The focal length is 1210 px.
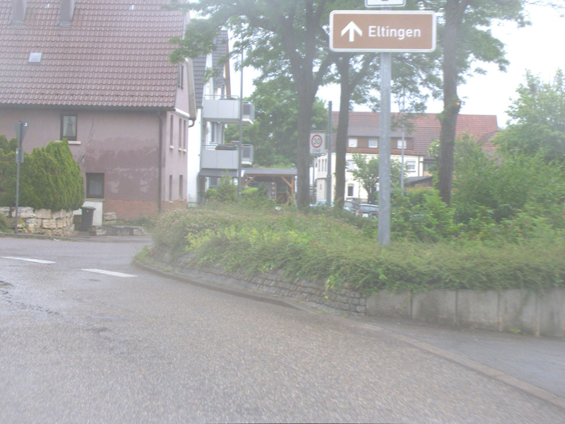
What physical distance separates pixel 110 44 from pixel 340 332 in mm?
41423

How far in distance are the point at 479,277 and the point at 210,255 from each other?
5.83m

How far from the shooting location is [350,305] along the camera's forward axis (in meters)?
13.7

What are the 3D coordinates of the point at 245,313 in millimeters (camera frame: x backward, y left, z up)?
(-14429, 435, -1202)

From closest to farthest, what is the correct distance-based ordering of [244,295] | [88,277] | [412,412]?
[412,412] → [244,295] → [88,277]

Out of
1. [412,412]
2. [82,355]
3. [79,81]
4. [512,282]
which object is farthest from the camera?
[79,81]

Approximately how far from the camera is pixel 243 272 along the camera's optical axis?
16.6m

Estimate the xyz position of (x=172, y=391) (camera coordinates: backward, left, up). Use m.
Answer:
(-9.04, 0.82, -1.33)

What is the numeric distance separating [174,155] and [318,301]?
3610cm

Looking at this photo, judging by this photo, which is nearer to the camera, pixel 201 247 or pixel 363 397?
pixel 363 397

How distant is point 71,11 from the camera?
5297cm

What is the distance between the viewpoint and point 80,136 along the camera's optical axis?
165 ft

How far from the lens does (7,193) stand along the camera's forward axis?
38.4 metres

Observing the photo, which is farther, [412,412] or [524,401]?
[524,401]

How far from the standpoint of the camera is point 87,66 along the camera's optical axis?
51.3m

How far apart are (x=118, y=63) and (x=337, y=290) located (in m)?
38.7

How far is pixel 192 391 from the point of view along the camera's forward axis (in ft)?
29.6

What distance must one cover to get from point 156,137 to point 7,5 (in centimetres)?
970

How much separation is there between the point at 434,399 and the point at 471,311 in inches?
187

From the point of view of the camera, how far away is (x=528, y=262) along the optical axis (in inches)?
543

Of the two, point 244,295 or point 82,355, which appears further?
point 244,295

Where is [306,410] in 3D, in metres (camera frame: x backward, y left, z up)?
(-8.25, -0.16, -1.35)

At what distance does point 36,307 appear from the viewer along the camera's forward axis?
14369mm
